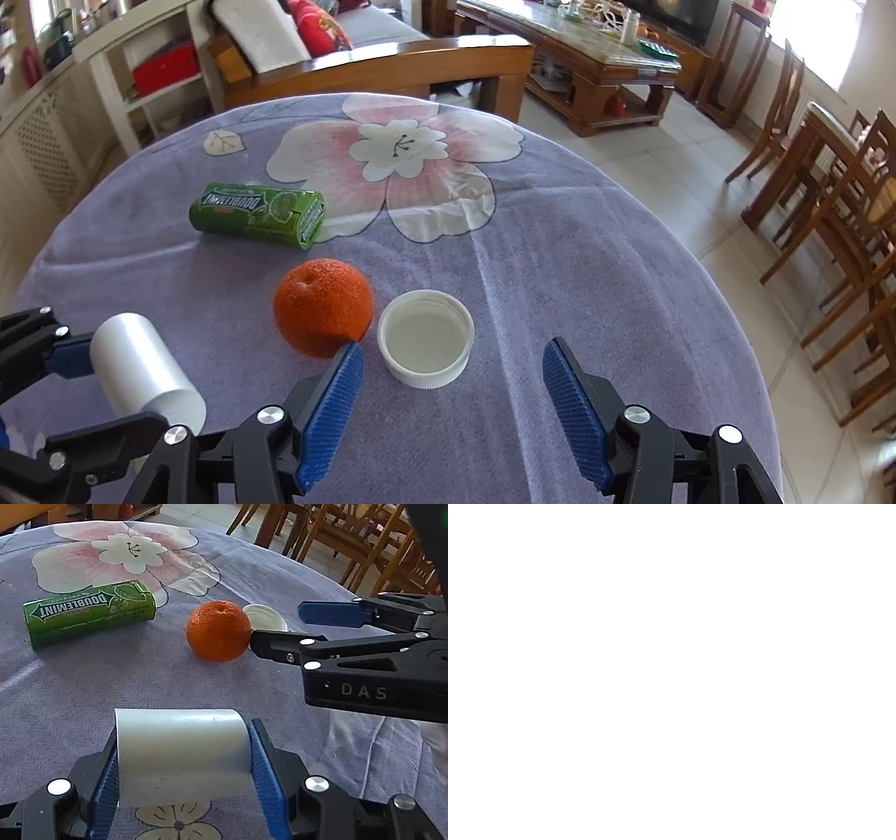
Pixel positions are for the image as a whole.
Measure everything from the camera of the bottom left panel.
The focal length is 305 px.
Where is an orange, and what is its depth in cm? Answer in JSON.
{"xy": [218, 630], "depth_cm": 16.6}
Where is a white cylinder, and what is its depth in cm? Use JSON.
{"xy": [184, 758], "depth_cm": 10.0}
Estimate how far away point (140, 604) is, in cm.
17.5
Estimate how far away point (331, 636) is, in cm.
23.3
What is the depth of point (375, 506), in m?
1.24
